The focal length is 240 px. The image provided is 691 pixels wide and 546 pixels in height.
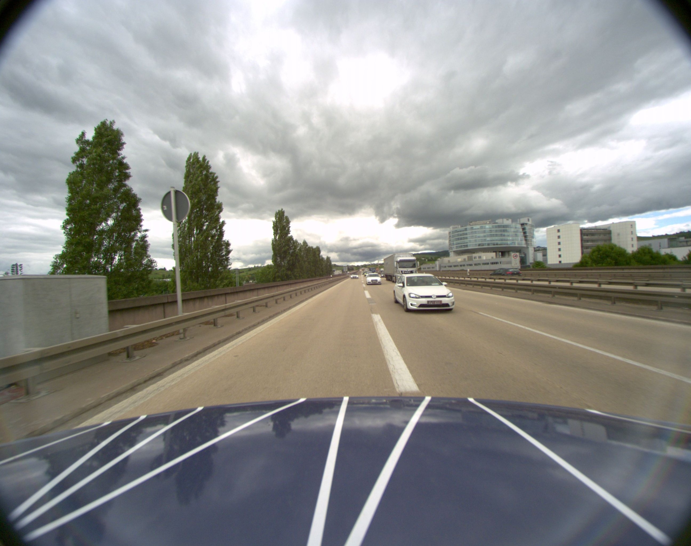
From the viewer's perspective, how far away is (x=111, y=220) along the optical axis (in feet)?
50.7

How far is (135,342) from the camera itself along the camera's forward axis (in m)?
4.20

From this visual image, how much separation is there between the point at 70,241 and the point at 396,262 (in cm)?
2848

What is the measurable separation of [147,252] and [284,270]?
116ft

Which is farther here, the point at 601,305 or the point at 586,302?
the point at 586,302

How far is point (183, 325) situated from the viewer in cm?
527

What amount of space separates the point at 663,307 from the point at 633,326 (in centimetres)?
124

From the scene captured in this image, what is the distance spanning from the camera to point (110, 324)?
16.5ft

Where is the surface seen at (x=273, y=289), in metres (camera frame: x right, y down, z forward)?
(-4.42, 0.84, 14.69)

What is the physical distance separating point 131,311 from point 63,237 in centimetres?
1444

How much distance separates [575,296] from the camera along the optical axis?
9.80 meters

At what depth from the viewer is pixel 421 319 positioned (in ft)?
28.6

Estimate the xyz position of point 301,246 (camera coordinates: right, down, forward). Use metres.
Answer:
(-12.35, -7.85, 65.69)

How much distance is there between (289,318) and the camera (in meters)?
9.36

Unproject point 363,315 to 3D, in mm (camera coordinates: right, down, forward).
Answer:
(683, 1639, 9949)

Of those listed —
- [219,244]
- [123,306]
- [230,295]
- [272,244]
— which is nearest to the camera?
[123,306]

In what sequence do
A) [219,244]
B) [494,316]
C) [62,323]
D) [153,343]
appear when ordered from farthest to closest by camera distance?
[219,244] → [494,316] → [153,343] → [62,323]

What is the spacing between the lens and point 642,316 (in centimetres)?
755

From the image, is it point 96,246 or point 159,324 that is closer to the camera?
point 159,324

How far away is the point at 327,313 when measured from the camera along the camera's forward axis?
10.3 m

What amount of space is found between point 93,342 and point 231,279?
25.0 meters

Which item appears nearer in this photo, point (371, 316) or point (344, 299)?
point (371, 316)

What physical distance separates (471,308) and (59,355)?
1231 centimetres
